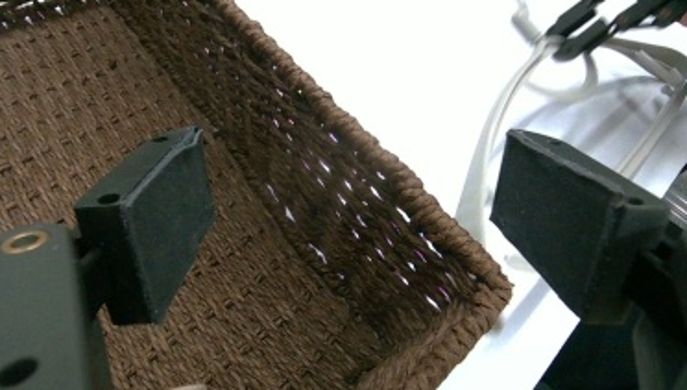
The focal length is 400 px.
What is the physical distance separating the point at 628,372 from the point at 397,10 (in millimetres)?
389

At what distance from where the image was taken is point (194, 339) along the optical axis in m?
0.209

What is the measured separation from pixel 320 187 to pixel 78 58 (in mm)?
237

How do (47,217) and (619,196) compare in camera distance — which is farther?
(47,217)

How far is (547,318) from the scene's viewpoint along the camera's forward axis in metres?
0.256

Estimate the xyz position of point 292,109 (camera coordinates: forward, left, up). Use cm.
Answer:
(17.9, 2.3, 3.8)

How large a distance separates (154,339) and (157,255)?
152mm

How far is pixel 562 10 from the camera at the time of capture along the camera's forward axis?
469mm

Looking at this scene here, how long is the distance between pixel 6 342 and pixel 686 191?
1.523 metres

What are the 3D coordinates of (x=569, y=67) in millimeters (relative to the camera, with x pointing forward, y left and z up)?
(413, -231, 130)

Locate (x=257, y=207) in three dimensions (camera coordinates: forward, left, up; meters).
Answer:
(0.257, 0.055, -0.008)

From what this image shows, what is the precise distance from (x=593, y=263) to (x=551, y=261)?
12 mm

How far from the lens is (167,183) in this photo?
0.278 feet

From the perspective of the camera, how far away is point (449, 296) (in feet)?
0.497

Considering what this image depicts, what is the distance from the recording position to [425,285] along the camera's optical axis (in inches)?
6.36

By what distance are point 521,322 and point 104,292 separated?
0.244m

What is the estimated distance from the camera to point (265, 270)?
0.237 m

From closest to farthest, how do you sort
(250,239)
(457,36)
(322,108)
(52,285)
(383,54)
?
(52,285) < (322,108) < (250,239) < (383,54) < (457,36)

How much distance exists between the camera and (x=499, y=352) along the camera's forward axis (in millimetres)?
238

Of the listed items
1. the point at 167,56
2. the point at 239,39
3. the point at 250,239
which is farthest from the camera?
the point at 167,56

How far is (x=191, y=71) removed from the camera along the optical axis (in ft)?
0.857

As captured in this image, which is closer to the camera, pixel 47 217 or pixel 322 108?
pixel 322 108

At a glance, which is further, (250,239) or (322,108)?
(250,239)
